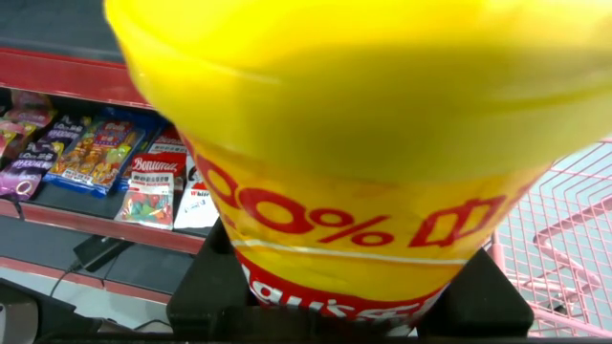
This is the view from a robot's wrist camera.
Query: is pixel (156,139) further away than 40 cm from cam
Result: yes
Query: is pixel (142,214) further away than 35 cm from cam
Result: yes
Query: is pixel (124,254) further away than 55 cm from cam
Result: yes
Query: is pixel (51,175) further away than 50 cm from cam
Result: yes
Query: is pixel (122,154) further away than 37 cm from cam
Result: yes
